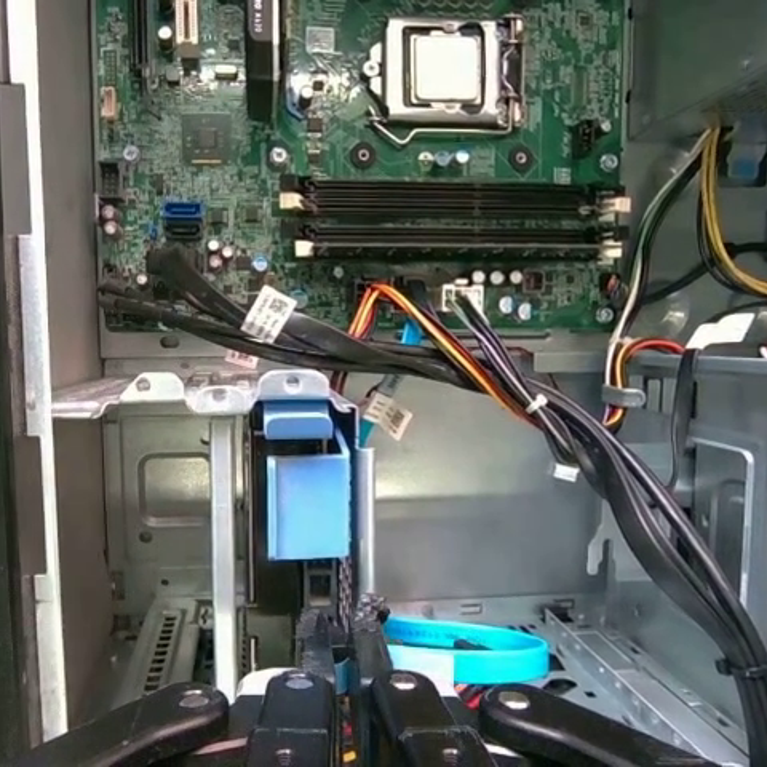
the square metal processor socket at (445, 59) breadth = 32 mm.
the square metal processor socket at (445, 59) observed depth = 286 mm.
